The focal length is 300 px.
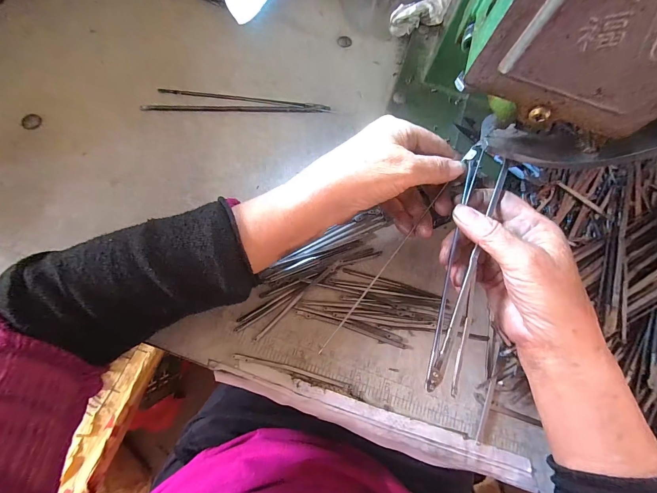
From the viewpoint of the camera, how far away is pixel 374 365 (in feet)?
0.828

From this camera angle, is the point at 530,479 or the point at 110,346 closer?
the point at 110,346

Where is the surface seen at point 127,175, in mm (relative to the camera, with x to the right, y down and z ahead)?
(-190, -67, 289)

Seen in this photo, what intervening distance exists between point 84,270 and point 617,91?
283 millimetres

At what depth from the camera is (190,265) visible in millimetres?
184

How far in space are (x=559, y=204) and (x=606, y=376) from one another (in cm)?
17.7

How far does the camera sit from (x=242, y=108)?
324mm

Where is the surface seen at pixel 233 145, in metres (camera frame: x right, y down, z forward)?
(-0.096, -0.102, 0.308)

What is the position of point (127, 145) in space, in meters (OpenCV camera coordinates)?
(-0.196, -0.098, 0.297)

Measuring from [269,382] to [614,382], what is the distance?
0.751 feet

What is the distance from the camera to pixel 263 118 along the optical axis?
0.320m

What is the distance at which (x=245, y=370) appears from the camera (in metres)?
0.242

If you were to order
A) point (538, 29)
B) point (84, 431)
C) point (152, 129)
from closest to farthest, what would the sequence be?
point (538, 29), point (152, 129), point (84, 431)

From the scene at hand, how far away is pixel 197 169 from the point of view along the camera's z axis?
29.4 cm

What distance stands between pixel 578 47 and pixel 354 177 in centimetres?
11.4

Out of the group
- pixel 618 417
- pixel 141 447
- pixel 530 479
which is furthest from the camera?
pixel 141 447

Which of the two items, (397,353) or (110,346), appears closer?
(110,346)

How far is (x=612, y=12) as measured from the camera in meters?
0.112

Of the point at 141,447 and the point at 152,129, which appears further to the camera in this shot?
the point at 141,447

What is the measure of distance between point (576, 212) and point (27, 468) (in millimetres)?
433

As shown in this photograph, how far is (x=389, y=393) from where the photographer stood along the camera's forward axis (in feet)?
0.810

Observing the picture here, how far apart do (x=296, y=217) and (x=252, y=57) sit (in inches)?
10.10

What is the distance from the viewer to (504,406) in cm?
25.0
